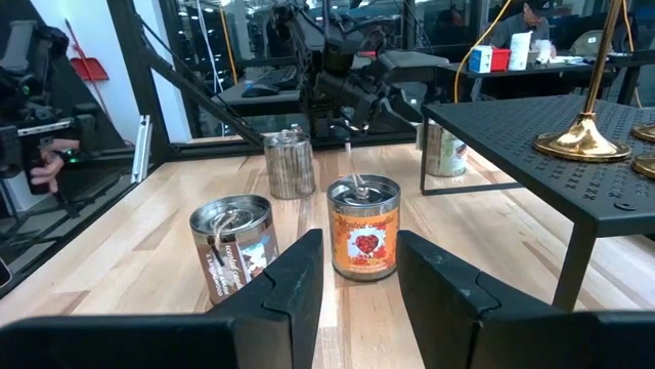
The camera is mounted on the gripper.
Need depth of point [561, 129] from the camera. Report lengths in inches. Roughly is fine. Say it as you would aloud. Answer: thirteen inches
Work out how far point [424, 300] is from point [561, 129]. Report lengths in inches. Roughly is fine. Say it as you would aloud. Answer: thirteen inches
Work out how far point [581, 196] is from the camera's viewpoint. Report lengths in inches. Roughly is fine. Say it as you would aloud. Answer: eight inches
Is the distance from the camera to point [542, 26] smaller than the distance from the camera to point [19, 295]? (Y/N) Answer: N
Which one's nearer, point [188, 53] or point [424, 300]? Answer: point [424, 300]
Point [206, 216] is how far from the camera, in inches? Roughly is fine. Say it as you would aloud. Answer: twelve inches
